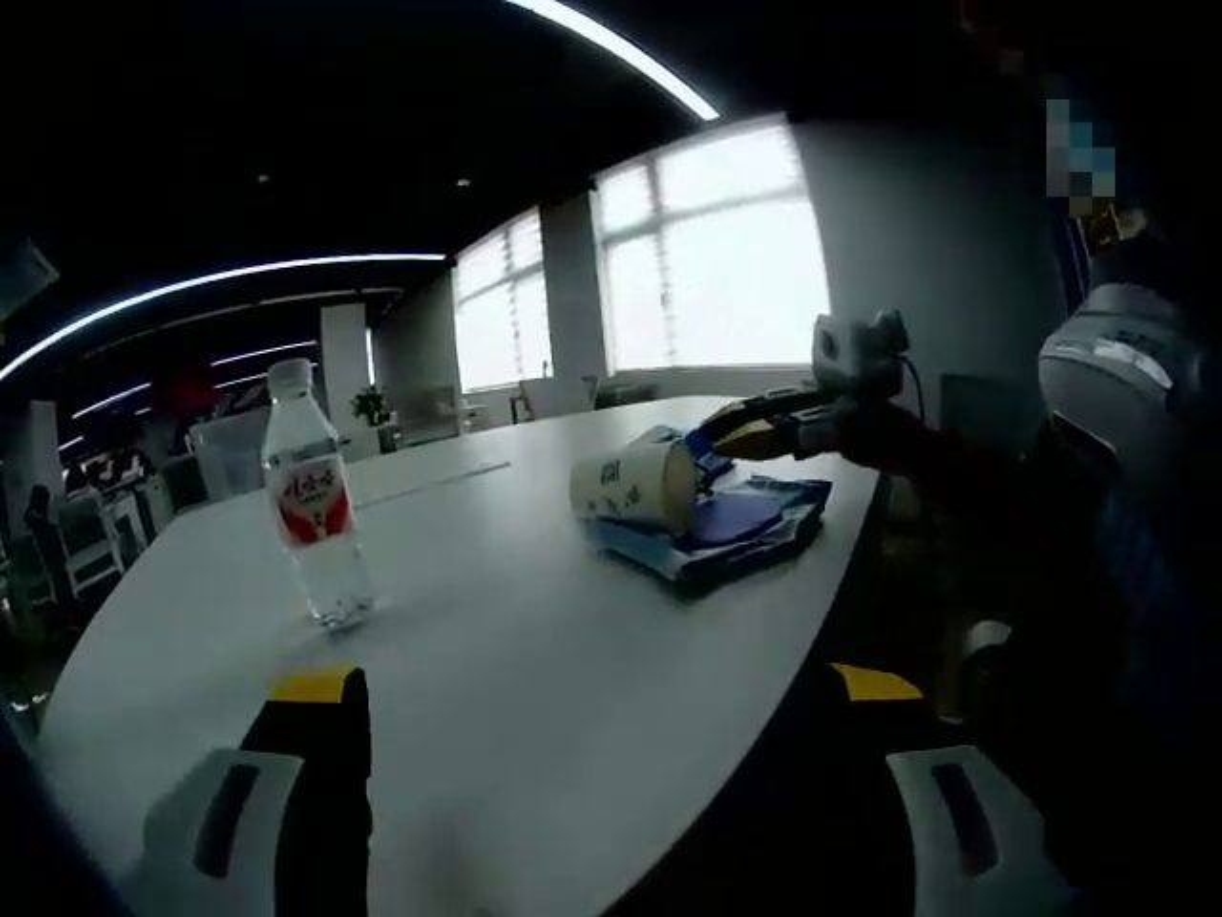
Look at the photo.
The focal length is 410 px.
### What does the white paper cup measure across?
Something like 58 mm.

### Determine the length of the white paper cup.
Approximately 99 mm.

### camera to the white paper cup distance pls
Maybe 277 mm.

